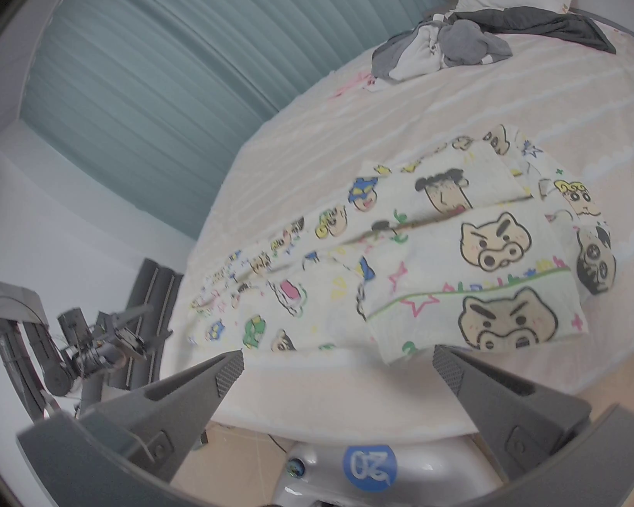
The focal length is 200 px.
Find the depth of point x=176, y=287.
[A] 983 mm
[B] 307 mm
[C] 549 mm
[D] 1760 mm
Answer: D
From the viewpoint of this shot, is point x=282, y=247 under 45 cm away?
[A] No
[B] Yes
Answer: B
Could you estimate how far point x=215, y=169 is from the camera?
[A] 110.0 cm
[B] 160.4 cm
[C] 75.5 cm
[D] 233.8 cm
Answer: B
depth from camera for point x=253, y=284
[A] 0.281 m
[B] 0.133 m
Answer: A
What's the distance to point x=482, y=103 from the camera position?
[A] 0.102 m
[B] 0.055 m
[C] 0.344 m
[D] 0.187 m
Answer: D
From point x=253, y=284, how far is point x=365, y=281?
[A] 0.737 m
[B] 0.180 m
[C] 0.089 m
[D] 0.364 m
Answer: B
